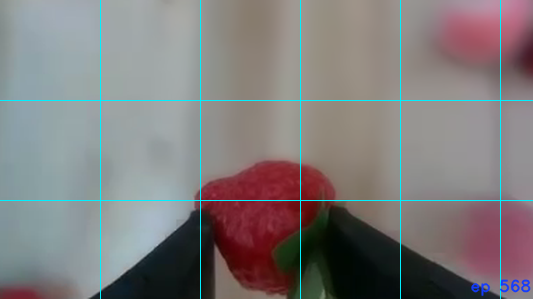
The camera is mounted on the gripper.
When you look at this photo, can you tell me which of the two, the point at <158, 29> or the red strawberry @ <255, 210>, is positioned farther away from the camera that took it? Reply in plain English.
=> The point at <158, 29>, by depth.
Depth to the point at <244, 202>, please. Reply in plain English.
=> 101 mm.
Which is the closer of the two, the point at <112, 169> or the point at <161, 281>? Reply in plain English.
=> That would be the point at <161, 281>.
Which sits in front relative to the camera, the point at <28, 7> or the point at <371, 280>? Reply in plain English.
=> The point at <371, 280> is in front.
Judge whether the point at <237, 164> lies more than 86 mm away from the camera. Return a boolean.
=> true
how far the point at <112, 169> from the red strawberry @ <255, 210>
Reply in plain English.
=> I'd say 111 mm.
